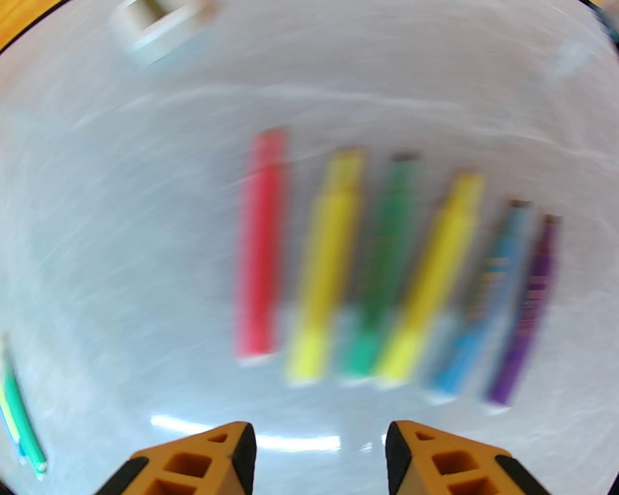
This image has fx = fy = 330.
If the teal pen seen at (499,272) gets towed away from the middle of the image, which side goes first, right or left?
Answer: right
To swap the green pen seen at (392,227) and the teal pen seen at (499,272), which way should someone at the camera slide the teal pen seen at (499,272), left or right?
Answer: left
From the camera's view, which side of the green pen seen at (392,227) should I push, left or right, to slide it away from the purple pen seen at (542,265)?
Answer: right
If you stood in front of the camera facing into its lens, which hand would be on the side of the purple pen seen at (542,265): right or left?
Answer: left
